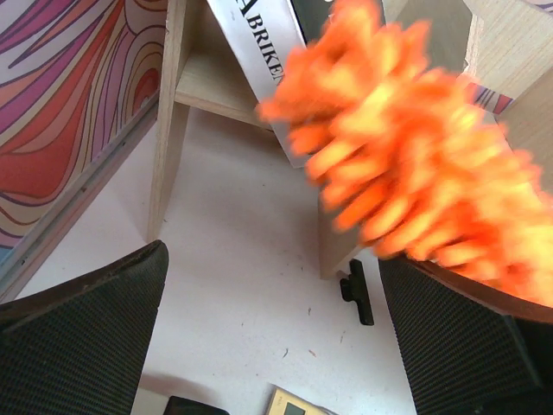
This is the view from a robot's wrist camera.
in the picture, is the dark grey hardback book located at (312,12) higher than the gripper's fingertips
Yes
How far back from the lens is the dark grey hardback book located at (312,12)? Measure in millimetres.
Approximately 163 mm
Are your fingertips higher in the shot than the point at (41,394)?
Yes
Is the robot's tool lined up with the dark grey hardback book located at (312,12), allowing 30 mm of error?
No
